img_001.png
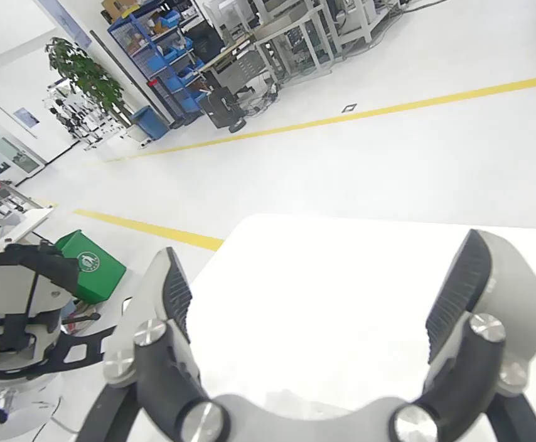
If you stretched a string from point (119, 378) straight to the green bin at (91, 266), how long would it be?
2.55 metres

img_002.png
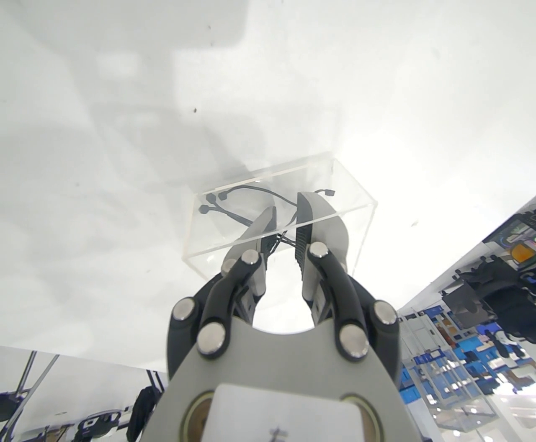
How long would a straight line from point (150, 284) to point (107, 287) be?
0.03 metres

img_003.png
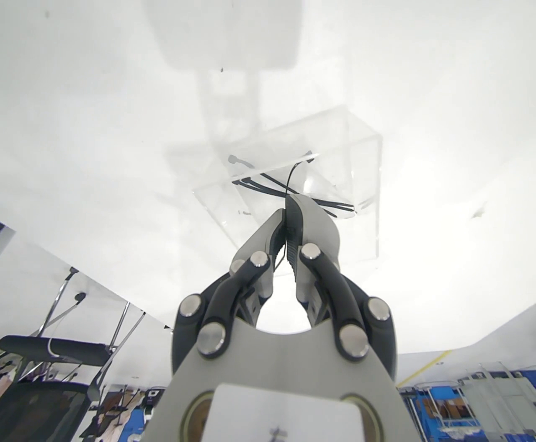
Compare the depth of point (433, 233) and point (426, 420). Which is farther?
point (426, 420)

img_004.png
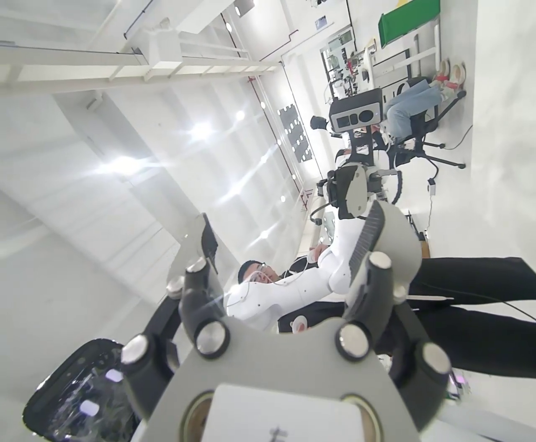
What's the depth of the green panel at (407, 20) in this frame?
1.72 metres

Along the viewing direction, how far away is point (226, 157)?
5.67 metres

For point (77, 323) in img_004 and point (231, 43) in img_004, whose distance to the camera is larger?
point (231, 43) in img_004

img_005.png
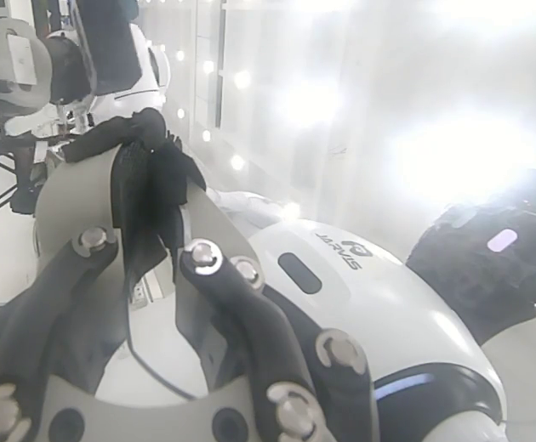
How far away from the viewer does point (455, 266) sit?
0.61 metres

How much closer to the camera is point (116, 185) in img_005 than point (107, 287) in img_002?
0.04 metres

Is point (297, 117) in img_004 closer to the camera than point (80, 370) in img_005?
nope

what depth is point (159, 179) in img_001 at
3.74 metres

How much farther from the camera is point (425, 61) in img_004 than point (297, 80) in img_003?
2.01 metres

